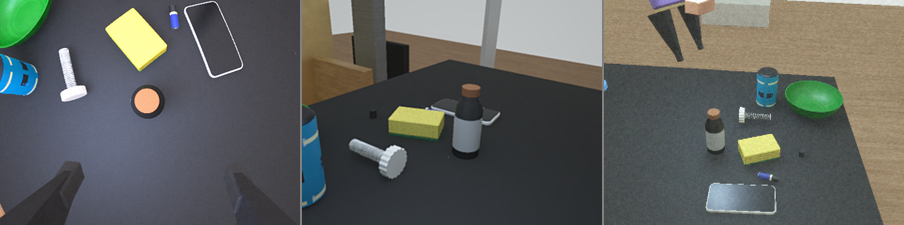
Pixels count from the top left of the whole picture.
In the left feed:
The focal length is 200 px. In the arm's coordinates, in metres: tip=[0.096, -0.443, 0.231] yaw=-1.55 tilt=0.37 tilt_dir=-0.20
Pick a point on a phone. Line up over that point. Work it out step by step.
Phone: pixel (213, 39)
Where the gripper would land: (153, 125)
Gap right in the picture ≈ 0.115 m
Gap up in the picture ≈ 0.164 m
Picture right, in the arm's axes = (cos(yaw), sin(yaw)) = (cos(-1.55), sin(-1.55)) = (0.021, -1.000)
Picture up, in the arm's axes = (-sin(yaw), cos(yaw)) = (1.000, 0.021)
Move = gap right × picture right + gap up × picture up = 0.115 × (0.021, -1.000) + 0.164 × (1.000, 0.021) = (0.166, -0.112) m
Target = tip + move = (0.096, -0.443) + (0.166, -0.112) = (0.262, -0.555) m
Length of the move = √(0.166² + (-0.112)²) = 0.200 m
Already lined up (within 0.02 m)? 0.200 ≥ 0.02, so no
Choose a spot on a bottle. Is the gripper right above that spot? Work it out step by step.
Bottle: pixel (147, 101)
Where the gripper would land: (153, 125)
Gap right in the picture ≈ -0.006 m
Gap up in the picture ≈ 0.039 m
Picture right, in the arm's axes = (cos(yaw), sin(yaw)) = (cos(-1.55), sin(-1.55)) = (0.021, -1.000)
Picture up, in the arm's axes = (-sin(yaw), cos(yaw)) = (1.000, 0.021)
Move = gap right × picture right + gap up × picture up = -0.006 × (0.021, -1.000) + 0.039 × (1.000, 0.021) = (0.039, 0.007) m
Target = tip + move = (0.096, -0.443) + (0.039, 0.007) = (0.135, -0.436) m
Length of the move = √(0.039² + 0.007²) = 0.040 m
Lined up (within 0.02 m)? 0.040 ≥ 0.02, so no
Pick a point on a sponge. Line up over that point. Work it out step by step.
Sponge: pixel (136, 39)
Where the gripper would land: (153, 125)
Gap right in the picture ≈ -0.029 m
Gap up in the picture ≈ 0.149 m
Picture right, in the arm's axes = (cos(yaw), sin(yaw)) = (cos(-1.55), sin(-1.55)) = (0.021, -1.000)
Picture up, in the arm's axes = (-sin(yaw), cos(yaw)) = (1.000, 0.021)
Move = gap right × picture right + gap up × picture up = -0.029 × (0.021, -1.000) + 0.149 × (1.000, 0.021) = (0.148, 0.032) m
Target = tip + move = (0.096, -0.443) + (0.148, 0.032) = (0.244, -0.411) m
Length of the move = √(0.148² + 0.032²) = 0.151 m
Already lined up (within 0.02 m)? 0.151 ≥ 0.02, so no
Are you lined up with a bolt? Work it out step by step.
Bolt: pixel (70, 78)
Where the gripper would land: (153, 125)
Gap right in the picture ≈ -0.149 m
Gap up in the picture ≈ 0.084 m
Picture right, in the arm's axes = (cos(yaw), sin(yaw)) = (cos(-1.55), sin(-1.55)) = (0.021, -1.000)
Picture up, in the arm's axes = (-sin(yaw), cos(yaw)) = (1.000, 0.021)
Move = gap right × picture right + gap up × picture up = -0.149 × (0.021, -1.000) + 0.084 × (1.000, 0.021) = (0.081, 0.151) m
Target = tip + move = (0.096, -0.443) + (0.081, 0.151) = (0.177, -0.292) m
Length of the move = √(0.081² + 0.151²) = 0.171 m
Lined up (within 0.02 m)? 0.171 ≥ 0.02, so no
